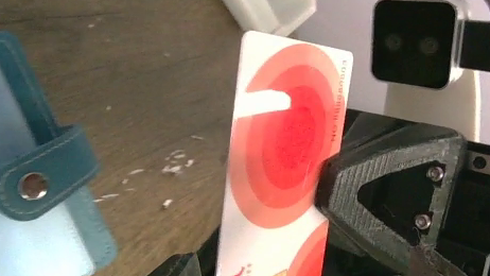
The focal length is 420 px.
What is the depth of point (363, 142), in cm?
16.2
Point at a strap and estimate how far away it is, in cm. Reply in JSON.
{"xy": [63, 164], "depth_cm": 15.4}
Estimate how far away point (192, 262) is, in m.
0.090
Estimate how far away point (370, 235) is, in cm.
15.1
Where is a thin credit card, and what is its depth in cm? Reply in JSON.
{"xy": [292, 82], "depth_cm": 11.2}
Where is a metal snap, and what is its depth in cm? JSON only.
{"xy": [33, 186], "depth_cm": 14.2}
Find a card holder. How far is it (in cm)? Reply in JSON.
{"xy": [35, 238], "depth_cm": 14.9}
